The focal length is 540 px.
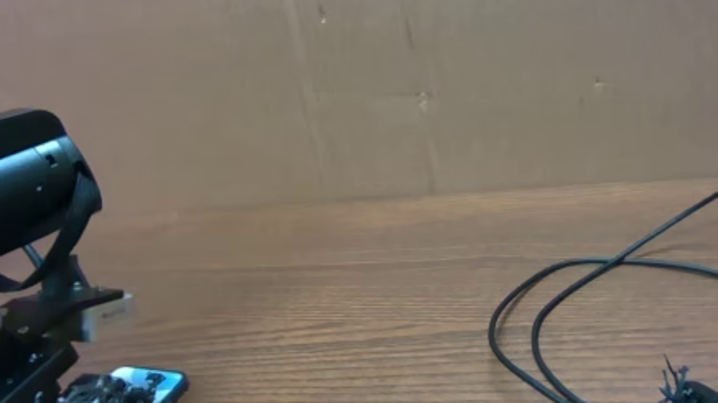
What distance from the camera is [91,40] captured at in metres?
0.738

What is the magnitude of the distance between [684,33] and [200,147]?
59.4 cm

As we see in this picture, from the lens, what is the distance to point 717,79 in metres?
0.494

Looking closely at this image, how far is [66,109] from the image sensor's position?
804 millimetres

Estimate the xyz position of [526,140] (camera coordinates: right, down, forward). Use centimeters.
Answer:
(18.8, -6.8, 58.7)

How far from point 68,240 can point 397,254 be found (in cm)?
29.8

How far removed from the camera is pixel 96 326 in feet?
1.186

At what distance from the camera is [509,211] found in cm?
56.4

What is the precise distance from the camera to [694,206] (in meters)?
0.470

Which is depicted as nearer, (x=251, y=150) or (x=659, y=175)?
(x=659, y=175)

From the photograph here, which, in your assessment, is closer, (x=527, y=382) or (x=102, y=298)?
(x=527, y=382)

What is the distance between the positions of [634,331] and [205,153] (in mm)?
583

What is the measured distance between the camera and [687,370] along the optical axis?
30.9 centimetres

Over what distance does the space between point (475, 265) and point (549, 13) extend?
0.268 meters

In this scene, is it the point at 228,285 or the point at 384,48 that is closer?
the point at 228,285

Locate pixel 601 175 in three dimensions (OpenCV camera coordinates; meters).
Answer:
(0.270, -0.029, 0.571)

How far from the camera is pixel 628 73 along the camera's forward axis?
52.2cm

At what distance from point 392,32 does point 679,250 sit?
36.6 centimetres

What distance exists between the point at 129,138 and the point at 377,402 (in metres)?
0.587

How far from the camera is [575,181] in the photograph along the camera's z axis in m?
0.585

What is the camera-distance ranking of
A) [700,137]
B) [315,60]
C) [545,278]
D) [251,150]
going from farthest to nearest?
[251,150]
[315,60]
[700,137]
[545,278]

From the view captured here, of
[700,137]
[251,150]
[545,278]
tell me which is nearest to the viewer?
[545,278]

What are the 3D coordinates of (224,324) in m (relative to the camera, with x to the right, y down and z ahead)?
(-0.118, 0.111, 0.489)
